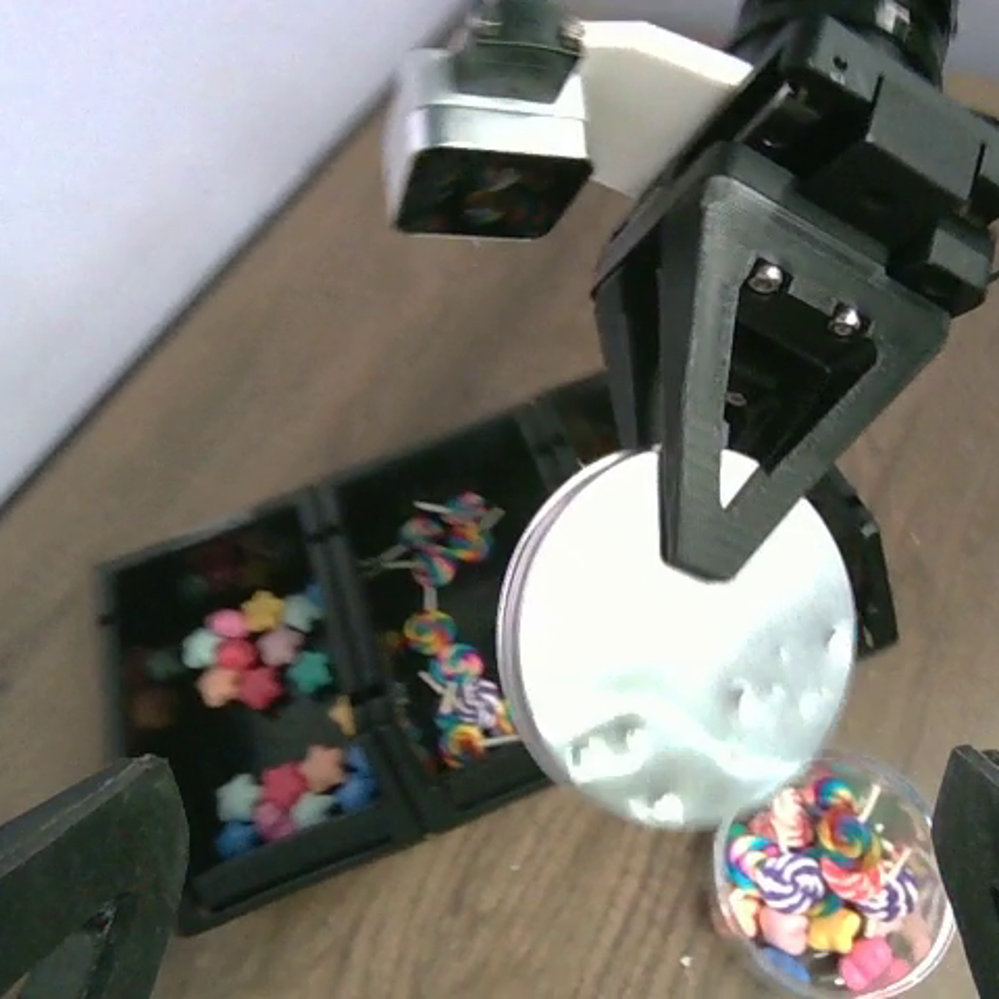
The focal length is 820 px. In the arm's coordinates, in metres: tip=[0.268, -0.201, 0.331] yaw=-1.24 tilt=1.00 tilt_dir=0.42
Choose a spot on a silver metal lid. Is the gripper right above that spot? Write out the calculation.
Silver metal lid: pixel (675, 696)
Where the gripper would land: (667, 955)
Offset right in the picture ≈ 0.015 m
Offset up in the picture ≈ 0.039 m
Picture right, in the arm's axes = (cos(yaw), sin(yaw)) = (cos(-1.24), sin(-1.24)) = (0.325, -0.946)
Picture up, in the arm's axes = (-sin(yaw), cos(yaw)) = (0.946, 0.325)
Move = offset right × picture right + offset up × picture up = 0.015 × (0.325, -0.946) + 0.039 × (0.946, 0.325) = (0.042, -0.002) m
New position = tip + move = (0.268, -0.201) + (0.042, -0.002) = (0.310, -0.203) m
Distance to move = √(0.042² + (-0.002)²) = 0.042 m
Lined up (within 0.02 m)? 0.042 ≥ 0.02, so no
